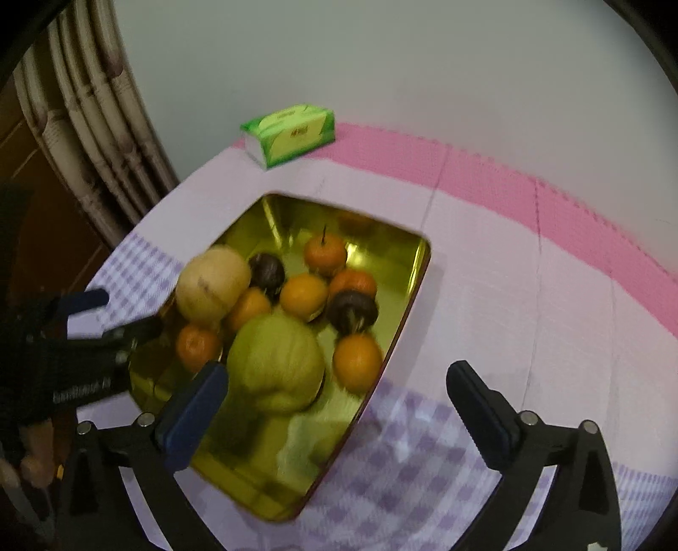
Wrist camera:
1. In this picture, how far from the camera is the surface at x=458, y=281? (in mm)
227 mm.
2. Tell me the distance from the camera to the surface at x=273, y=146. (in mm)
Approximately 331 mm.
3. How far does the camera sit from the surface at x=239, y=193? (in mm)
Its depth is about 328 mm.
